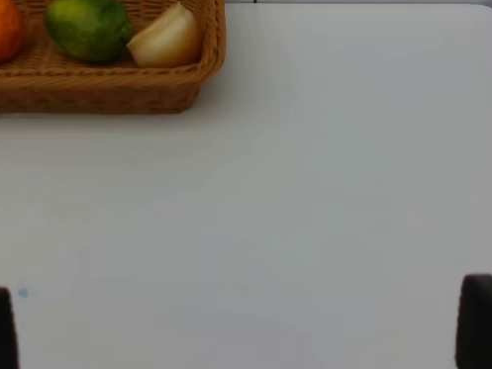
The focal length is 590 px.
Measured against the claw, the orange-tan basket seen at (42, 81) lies left.
